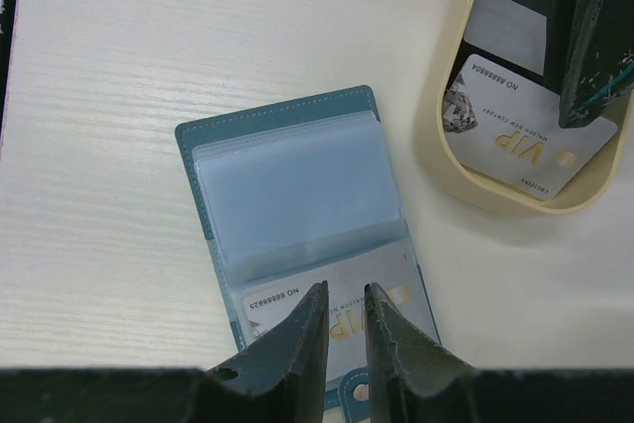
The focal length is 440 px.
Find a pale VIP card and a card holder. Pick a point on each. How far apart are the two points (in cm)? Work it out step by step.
Pale VIP card: pixel (383, 266), depth ~ 22.7 cm
Card holder: pixel (288, 162), depth ~ 21.7 cm
Difference in the image plane ~ 7.1 cm
Depth difference = 22.7 - 21.7 = 1.0 cm
Straight-line distance = sqrt(difference in the image plane**2 + depth difference**2) = sqrt(7.1**2 + 1.0**2) = 7.2 cm
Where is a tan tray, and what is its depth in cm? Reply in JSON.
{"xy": [472, 187], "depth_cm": 21.0}
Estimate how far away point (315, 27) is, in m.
0.23
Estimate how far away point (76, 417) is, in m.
0.03
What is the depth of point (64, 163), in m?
0.21
